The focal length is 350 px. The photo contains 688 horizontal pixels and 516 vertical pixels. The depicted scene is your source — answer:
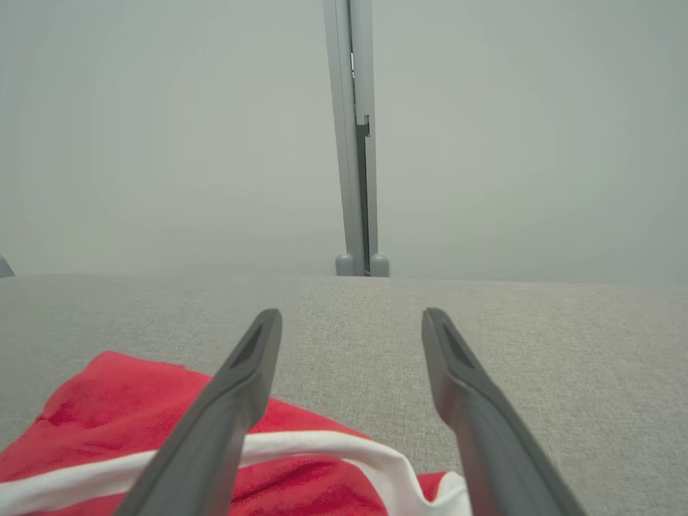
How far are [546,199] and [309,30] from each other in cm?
48.0

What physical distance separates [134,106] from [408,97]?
51.4 cm

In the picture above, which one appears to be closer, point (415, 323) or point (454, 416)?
point (454, 416)

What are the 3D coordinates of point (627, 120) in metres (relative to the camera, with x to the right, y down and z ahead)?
(0.430, -0.209, 0.539)

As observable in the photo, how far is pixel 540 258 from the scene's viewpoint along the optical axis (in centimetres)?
66.7

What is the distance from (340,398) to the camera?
0.238 meters

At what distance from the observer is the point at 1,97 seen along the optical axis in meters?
0.734

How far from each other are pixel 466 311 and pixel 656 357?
5.69 inches

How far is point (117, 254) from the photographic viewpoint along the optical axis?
34.38 inches

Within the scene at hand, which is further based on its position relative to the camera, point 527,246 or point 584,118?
point 527,246

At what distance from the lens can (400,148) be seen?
24.91 inches

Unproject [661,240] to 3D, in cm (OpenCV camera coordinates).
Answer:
(55.3, -3.1, 60.4)

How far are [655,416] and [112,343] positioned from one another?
1.392ft

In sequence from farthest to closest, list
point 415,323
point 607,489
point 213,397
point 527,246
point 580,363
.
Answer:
point 527,246 → point 415,323 → point 580,363 → point 607,489 → point 213,397

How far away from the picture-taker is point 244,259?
805 mm

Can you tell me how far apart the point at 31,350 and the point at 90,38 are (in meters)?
0.604

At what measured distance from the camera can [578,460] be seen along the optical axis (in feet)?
0.608

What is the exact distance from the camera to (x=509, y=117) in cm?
57.3

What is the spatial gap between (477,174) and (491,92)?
4.97 inches

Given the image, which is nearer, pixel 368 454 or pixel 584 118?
pixel 368 454

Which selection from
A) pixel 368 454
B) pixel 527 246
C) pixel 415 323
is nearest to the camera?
pixel 368 454

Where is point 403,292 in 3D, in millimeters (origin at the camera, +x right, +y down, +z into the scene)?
(64, 37, 378)

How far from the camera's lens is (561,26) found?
0.509 m
